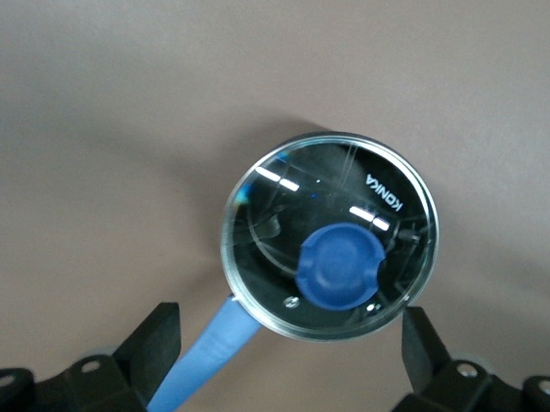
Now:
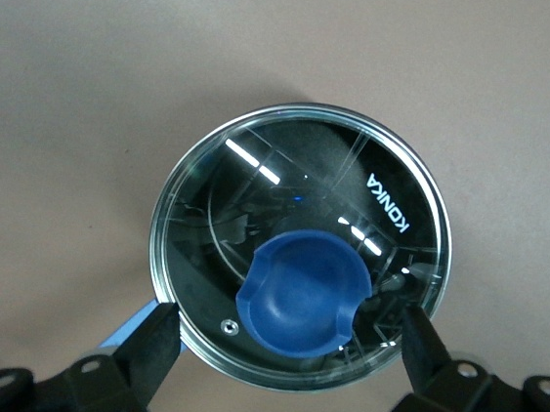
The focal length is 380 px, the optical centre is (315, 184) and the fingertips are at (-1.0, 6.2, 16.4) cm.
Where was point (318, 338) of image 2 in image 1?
[356, 293]
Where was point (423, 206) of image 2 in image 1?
[410, 188]
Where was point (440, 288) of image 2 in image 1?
[434, 244]
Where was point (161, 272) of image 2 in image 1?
[234, 276]
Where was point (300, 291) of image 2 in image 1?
[337, 265]
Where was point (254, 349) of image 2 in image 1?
[310, 315]
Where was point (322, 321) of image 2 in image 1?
[356, 282]
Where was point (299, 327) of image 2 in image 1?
[341, 289]
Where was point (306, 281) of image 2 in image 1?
[339, 258]
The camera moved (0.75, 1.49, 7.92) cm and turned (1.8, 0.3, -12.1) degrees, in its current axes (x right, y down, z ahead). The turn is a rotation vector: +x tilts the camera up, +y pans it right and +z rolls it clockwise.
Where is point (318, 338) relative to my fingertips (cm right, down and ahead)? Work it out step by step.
Same point in image 1: (356, 293)
Lens distortion: small
With the camera's turn undone = (356, 293) rotated by (-1.8, -0.3, 12.1) degrees = (329, 312)
Disparity in y = 312 - 338 = -26 px
Pixels from centre = 312 - 184 = 128 px
Depth = (focal length · move down - pixels from centre · move ahead) / disparity = (380 · 1.49 - 128 · 7.92) / (-26) = (566.2 - 1013.76) / (-26) = -447.56 / (-26) = 17.2 cm
Right of the camera = (x - centre x) · depth / focal length = (318 - 315) · 17.2 / 380 = 0.1 cm
Down from the camera = (y - centre y) · depth / focal length = (338 - 184) · 17.2 / 380 = 7.0 cm
Offset = (right, down, depth) - fingertips = (0.1, 7.0, 17.2) - (-1.0, 6.2, 16.4) = (1.1, 0.8, 0.8) cm
Is that point where the fingertips would close? maybe
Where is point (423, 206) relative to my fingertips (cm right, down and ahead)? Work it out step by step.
Same point in image 1: (410, 188)
Lens distortion: small
With the camera's turn undone = (410, 188) rotated by (-1.8, -0.3, 12.1) degrees = (404, 219)
Disparity in x = 404 - 423 = -19 px
Pixels from centre = 404 - 315 = 89 px
Depth = (focal length · move right - pixels from centre · move ahead) / disparity = (380 · 0.75 - 89 · 7.92) / (-19) = (285 - 704.88) / (-19) = -419.88 / (-19) = 22.1 cm
Right of the camera = (x - centre x) · depth / focal length = (423 - 315) · 22.1 / 380 = 6.3 cm
Down from the camera = (y - centre y) · depth / focal length = (206 - 184) · 22.1 / 380 = 1.3 cm
Offset = (right, down, depth) - fingertips = (6.3, 1.3, 22.1) - (-1.0, 6.2, 16.4) = (7.3, -4.9, 5.7) cm
Is that point where the fingertips would close? no
